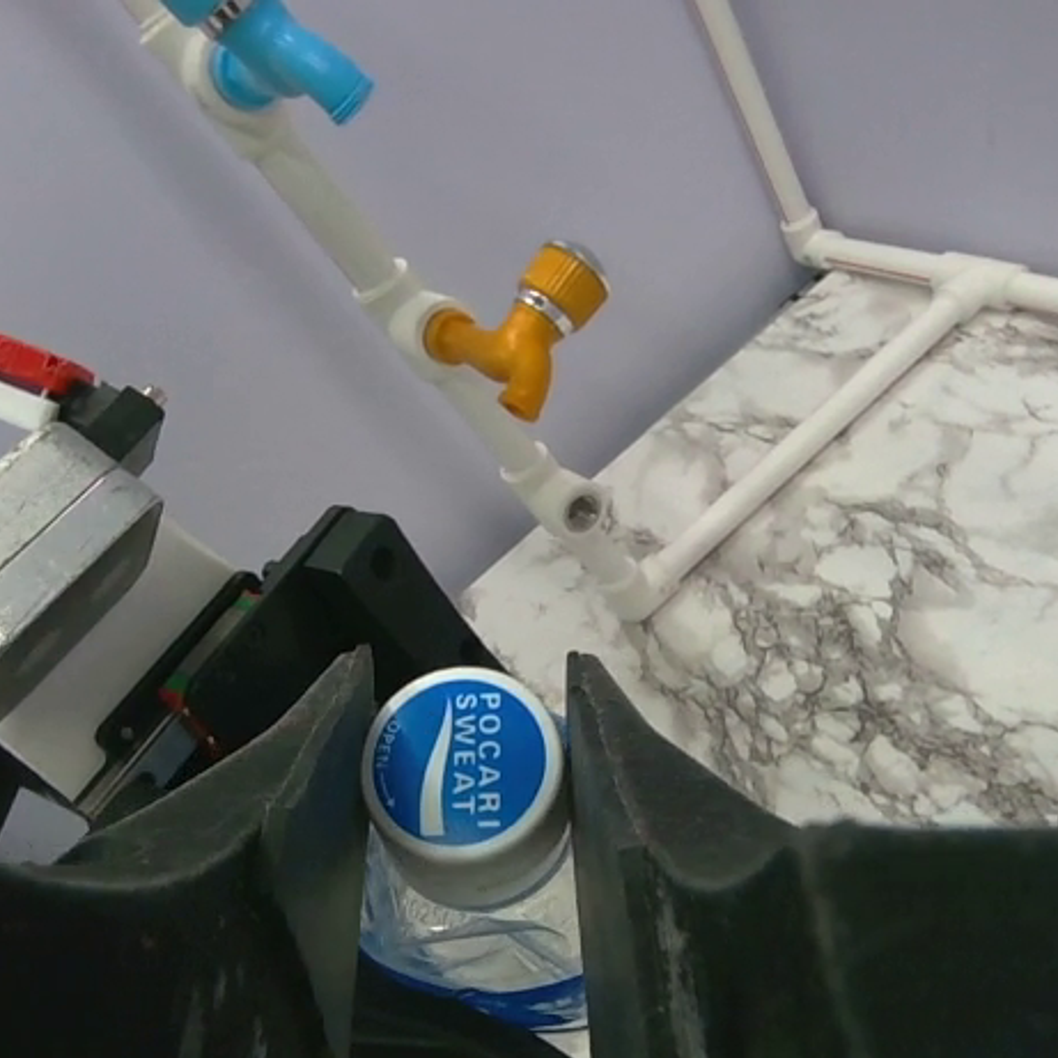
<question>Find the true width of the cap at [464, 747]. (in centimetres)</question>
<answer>2.8 cm</answer>
